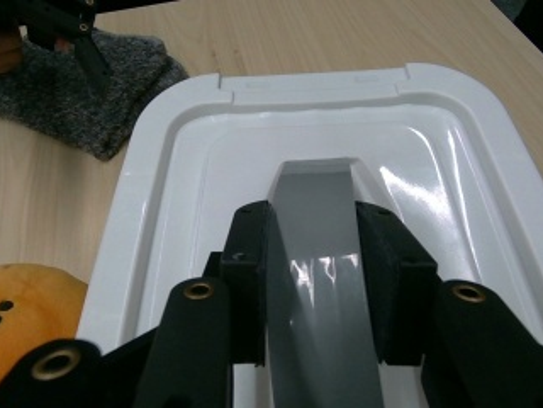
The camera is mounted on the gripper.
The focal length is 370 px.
Query: The grey handle at pixel x=319, y=247 vs the point at x=226, y=160: is the first one nearer the camera?
1) Yes
2) No
Result: 1)
Query: The point at x=333, y=368 vs the point at x=160, y=22: is the first one nearer the camera?
1) No
2) Yes
Result: 2)
Query: The point at x=243, y=90 vs the point at x=274, y=262: is the first one nearer the camera?
1) No
2) Yes
Result: 1)
Query: Could you estimate how far the point at x=309, y=373 is from the camera?
1) 2.9 inches
2) 1.6 inches
Result: 1)
Query: Does the point at x=343, y=366 fall at a range of less than 2.3 inches from the camera?
1) No
2) Yes
Result: 1)
Query: I want to know how far the grey handle at pixel x=319, y=247 is from the point at x=333, y=368.
1) 1.8 inches
2) 1.0 inches
3) 3.0 inches
Result: 2)
